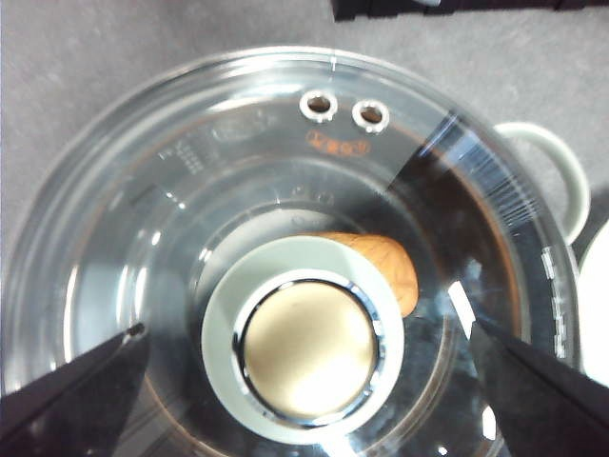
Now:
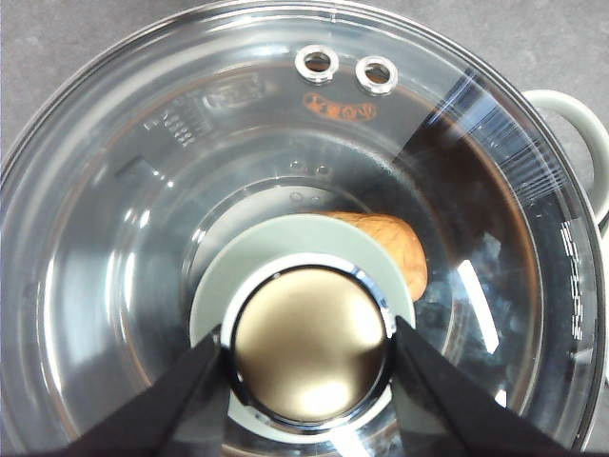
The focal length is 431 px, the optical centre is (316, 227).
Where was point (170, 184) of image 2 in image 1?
[181, 206]
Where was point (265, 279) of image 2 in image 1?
[269, 291]
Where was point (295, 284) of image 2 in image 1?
[296, 295]
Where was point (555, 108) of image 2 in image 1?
[533, 140]
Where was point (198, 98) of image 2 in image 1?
[208, 131]
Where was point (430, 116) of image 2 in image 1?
[420, 149]
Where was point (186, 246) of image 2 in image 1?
[193, 264]
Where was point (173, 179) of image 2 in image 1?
[183, 203]
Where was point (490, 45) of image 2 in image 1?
[475, 80]
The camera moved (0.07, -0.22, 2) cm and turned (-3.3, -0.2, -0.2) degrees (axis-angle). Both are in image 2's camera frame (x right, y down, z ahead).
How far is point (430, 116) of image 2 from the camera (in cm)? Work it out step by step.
Same point in image 1: (420, 149)
Lens distortion: small
Without the rotation = (420, 149) rotated by (3.3, 0.2, 0.2) degrees = (423, 123)
Disparity in x = 423 - 430 = -7 px, too small to triangulate
Estimated depth ~ 18.5 cm
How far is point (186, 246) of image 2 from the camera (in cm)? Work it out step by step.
Same point in image 1: (193, 264)
Lens distortion: small
Without the rotation = (193, 264) rotated by (3.3, 0.2, 0.2) degrees = (195, 239)
Disparity in x = 195 - 186 = 9 px, too small to triangulate
Estimated depth ~ 26.5 cm
